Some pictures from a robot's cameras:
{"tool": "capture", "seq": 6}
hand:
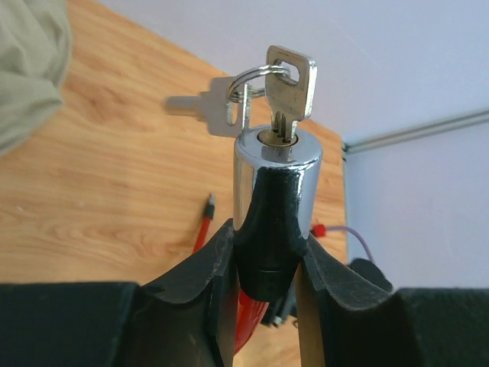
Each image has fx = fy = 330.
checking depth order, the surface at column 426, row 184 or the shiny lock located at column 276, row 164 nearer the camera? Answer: shiny lock located at column 276, row 164
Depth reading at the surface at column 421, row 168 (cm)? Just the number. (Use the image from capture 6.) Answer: 86.1
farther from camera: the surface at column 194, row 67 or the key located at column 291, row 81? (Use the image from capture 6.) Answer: surface at column 194, row 67
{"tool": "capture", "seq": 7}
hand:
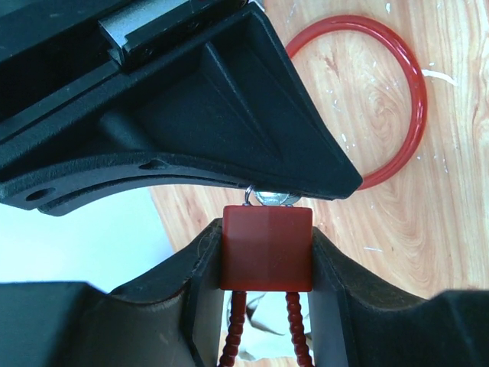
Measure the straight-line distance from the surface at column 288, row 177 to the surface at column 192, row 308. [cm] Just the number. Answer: 6.2
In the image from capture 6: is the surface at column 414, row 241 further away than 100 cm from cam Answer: Nope.
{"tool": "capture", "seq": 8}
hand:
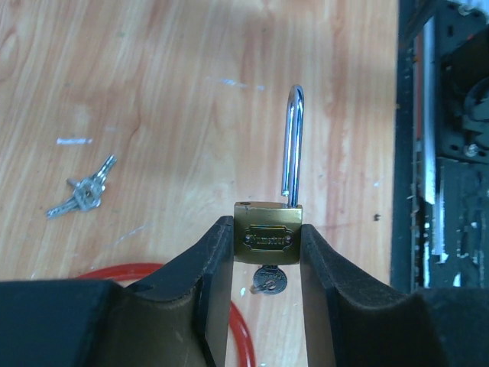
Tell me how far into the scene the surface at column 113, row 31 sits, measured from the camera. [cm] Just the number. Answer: 30.9
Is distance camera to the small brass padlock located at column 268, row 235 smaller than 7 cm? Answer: Nope.
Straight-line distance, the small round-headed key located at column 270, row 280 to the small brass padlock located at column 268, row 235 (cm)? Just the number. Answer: 2.5
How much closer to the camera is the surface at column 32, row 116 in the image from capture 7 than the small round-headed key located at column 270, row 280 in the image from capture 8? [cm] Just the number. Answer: 5.9
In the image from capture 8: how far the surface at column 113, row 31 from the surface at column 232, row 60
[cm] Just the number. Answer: 11.0
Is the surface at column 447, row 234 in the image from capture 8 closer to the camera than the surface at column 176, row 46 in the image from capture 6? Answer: Yep.
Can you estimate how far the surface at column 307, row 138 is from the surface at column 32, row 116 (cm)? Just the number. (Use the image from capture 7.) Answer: 8.8
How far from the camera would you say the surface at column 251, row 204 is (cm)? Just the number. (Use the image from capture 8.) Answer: 14.4
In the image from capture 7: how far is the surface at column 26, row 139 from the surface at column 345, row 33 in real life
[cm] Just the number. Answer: 29.3
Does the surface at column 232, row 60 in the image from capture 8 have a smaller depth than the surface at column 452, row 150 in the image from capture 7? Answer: Nope.
